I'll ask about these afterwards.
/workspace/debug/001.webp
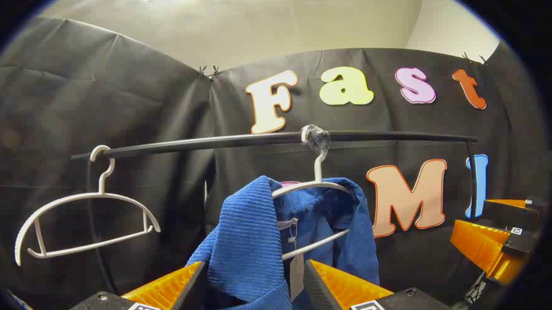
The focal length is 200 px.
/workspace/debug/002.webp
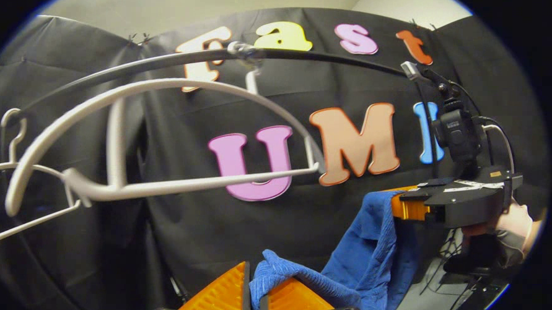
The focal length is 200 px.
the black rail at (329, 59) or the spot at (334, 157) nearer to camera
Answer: black rail at (329, 59)
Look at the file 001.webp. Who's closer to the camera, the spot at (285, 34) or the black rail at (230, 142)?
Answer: black rail at (230, 142)
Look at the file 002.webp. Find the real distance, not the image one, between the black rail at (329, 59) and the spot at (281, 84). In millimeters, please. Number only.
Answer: 491
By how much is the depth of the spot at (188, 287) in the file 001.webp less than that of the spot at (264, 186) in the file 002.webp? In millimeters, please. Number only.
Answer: 712
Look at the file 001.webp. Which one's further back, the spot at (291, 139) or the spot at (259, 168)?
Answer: spot at (259, 168)
